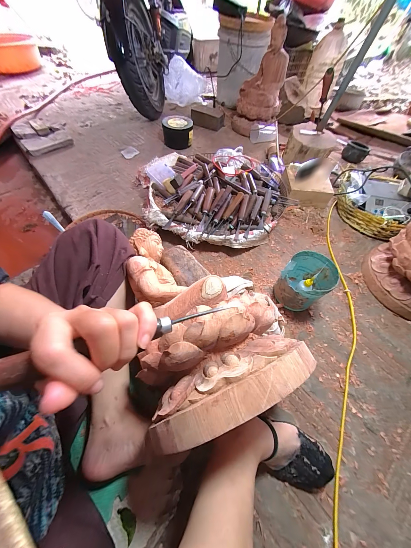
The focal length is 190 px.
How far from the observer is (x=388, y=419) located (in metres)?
0.397

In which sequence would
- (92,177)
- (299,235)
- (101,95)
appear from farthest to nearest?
1. (101,95)
2. (92,177)
3. (299,235)

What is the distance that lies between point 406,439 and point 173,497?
450 mm

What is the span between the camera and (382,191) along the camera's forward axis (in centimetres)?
69.2

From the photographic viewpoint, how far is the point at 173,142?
3.206 feet

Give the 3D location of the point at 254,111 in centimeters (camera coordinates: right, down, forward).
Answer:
(25.1, -82.8, 99.5)

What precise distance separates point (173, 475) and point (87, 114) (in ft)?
5.805

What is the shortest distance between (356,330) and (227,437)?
0.418 meters

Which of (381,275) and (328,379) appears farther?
(381,275)

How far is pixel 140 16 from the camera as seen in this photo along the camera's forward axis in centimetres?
99.3

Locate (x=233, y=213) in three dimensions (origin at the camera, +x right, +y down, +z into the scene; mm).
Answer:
(90, -194, 630)

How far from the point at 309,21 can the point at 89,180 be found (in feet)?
6.720

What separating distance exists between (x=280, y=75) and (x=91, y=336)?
1398 mm

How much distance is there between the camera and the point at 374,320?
20.21 inches

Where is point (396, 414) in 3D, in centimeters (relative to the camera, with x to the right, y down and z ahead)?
(39.4, 29.0, 40.1)

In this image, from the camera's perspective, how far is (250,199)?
64.7 centimetres

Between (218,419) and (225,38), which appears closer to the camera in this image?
(218,419)

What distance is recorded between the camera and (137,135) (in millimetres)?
1034

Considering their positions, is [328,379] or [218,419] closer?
[218,419]

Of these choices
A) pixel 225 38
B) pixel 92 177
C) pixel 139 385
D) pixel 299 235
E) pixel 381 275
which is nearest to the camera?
pixel 139 385

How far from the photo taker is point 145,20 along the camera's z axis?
1047mm

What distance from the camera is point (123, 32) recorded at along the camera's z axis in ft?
2.724

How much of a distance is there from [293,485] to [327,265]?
0.429 meters
